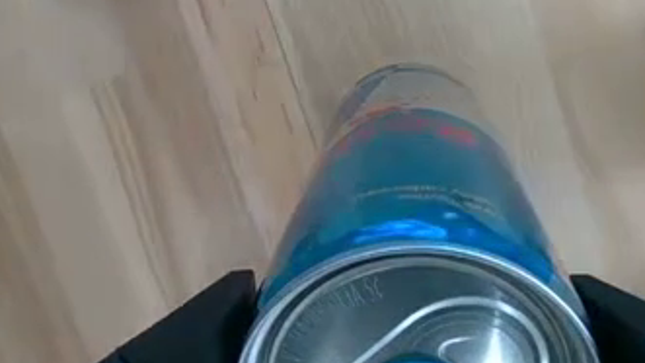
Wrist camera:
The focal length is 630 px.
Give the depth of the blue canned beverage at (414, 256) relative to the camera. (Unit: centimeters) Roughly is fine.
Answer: 8 centimeters
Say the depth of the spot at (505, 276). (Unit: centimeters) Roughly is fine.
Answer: 8 centimeters
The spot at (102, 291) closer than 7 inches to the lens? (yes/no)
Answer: no
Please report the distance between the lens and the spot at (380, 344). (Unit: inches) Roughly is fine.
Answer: 3 inches
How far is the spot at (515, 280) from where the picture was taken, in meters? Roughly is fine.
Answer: 0.08 meters
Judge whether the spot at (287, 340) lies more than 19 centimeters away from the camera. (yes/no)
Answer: no
